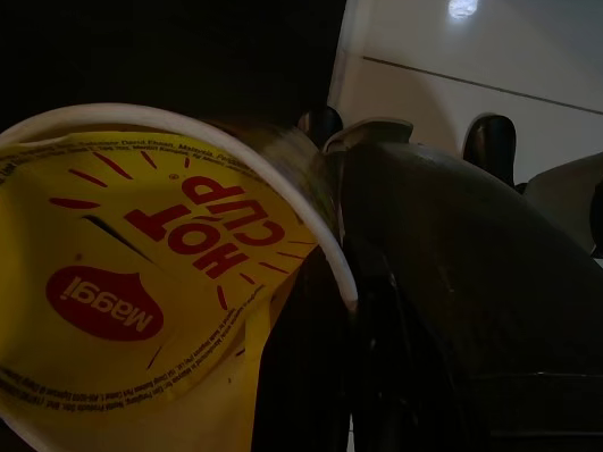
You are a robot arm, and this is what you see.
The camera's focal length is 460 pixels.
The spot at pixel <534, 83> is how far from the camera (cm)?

59.6cm

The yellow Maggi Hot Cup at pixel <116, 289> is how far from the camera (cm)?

12.6cm

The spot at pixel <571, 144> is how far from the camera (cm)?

63.2cm

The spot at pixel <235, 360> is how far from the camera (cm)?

13.4cm

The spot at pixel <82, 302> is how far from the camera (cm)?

12.0cm

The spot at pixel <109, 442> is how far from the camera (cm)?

11.4cm

